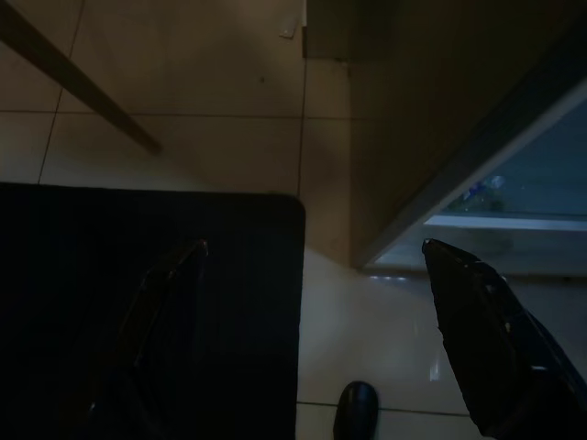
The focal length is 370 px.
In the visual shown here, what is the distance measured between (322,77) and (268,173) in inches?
10.52

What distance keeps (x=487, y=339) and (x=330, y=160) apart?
734 millimetres

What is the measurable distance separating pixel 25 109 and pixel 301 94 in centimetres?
64.2

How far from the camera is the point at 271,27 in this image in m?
0.892

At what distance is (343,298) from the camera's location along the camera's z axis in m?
0.693

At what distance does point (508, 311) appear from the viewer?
2.83 inches

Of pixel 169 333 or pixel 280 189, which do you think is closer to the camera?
pixel 169 333

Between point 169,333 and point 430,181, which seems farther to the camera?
point 430,181

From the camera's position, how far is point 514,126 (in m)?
0.170

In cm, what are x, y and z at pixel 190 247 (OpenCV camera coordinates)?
(-2.9, 0.8, 10.1)

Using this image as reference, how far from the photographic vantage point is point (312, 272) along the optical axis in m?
0.710

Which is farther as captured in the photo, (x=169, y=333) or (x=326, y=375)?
(x=326, y=375)

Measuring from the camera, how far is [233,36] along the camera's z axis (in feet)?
2.913

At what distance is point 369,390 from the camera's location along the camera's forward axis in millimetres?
636

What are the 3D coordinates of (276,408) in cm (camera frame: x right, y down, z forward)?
(-3.3, 33.1, 64.2)

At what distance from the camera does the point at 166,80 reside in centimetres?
86.2

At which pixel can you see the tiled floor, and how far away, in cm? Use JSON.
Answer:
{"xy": [182, 83], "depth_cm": 85.9}

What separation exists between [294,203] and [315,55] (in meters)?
0.361
